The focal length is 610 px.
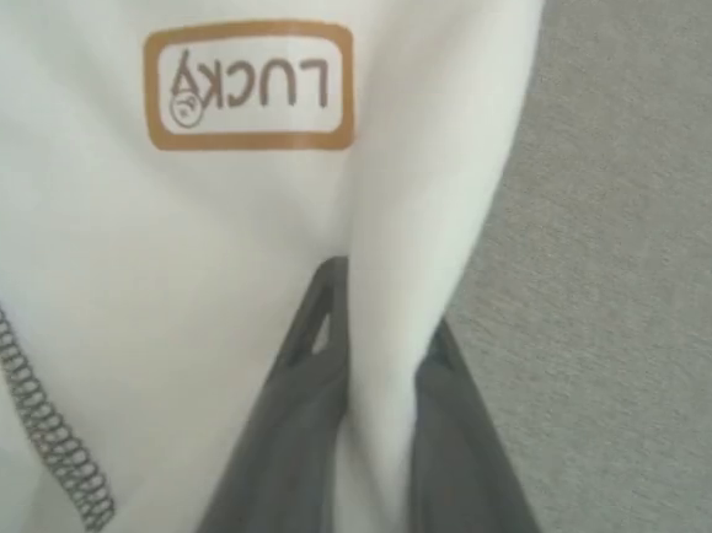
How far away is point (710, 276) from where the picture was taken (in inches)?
8.54

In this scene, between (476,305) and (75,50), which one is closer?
(75,50)

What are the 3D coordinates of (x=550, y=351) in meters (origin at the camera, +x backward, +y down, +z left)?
(-0.185, 0.025, -0.058)

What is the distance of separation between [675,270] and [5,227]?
0.20m

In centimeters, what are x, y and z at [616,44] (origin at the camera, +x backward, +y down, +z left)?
(-22.4, -8.4, -9.9)

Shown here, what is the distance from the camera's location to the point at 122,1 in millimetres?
119

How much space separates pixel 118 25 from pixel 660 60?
0.667ft

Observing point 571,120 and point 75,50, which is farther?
point 571,120

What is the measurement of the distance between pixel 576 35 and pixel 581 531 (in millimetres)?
165

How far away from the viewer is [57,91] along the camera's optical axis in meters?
0.12

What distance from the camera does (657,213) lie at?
0.700 ft

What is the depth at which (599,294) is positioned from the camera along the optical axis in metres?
0.20

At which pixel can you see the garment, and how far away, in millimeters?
(51, 146), 122 millimeters

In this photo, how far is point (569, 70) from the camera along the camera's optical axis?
212 millimetres

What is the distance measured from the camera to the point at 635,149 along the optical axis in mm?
216

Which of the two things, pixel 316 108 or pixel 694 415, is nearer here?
pixel 316 108

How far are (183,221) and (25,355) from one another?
0.130 ft

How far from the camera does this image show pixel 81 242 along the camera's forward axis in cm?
12.1
